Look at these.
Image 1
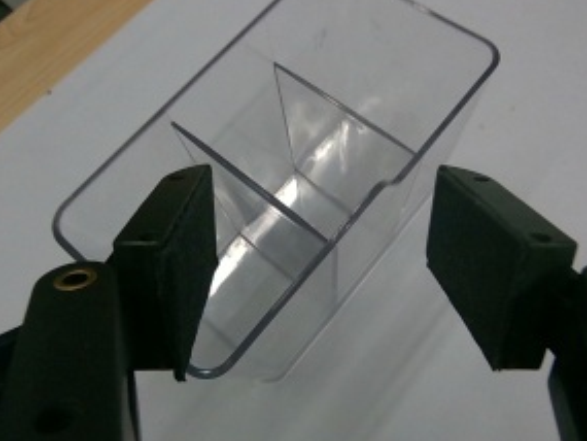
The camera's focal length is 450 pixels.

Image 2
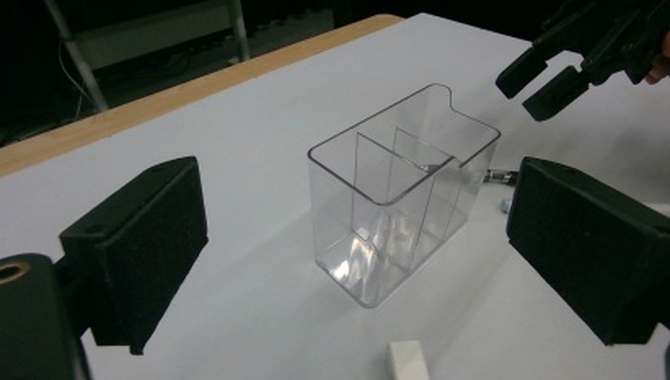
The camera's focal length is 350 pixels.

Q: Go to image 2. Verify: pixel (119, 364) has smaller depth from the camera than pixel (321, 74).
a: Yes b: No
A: a: Yes
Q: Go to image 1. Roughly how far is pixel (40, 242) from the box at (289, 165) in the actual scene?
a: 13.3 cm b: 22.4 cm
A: a: 13.3 cm
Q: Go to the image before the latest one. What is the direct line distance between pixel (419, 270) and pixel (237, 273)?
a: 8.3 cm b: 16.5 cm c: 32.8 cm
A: a: 8.3 cm
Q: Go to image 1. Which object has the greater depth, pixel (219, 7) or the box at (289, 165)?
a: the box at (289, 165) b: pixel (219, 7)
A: b: pixel (219, 7)
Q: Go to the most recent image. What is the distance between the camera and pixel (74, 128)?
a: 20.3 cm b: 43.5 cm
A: b: 43.5 cm
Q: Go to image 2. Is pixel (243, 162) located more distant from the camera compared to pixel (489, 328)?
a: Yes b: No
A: a: Yes
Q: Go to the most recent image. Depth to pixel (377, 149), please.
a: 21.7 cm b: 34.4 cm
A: a: 21.7 cm
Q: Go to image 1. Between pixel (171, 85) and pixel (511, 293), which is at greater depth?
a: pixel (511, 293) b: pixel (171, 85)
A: b: pixel (171, 85)
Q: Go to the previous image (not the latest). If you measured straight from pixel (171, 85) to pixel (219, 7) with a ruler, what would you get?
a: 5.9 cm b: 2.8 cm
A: a: 5.9 cm
